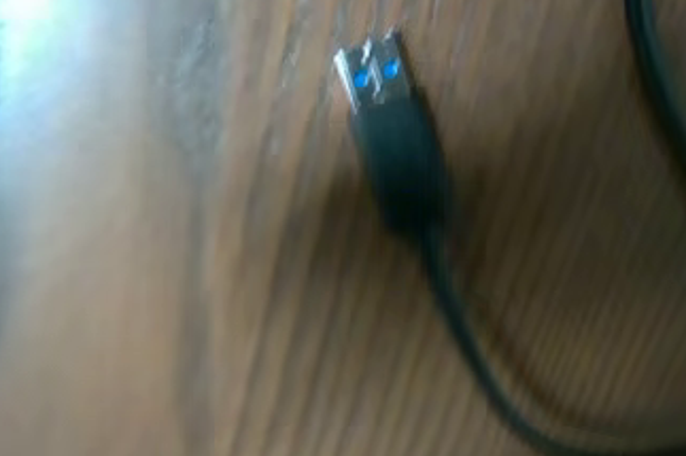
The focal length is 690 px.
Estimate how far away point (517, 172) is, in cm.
15.3
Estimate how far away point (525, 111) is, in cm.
14.7
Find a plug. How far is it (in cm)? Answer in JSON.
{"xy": [389, 115], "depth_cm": 14.3}
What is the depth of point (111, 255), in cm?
14.9
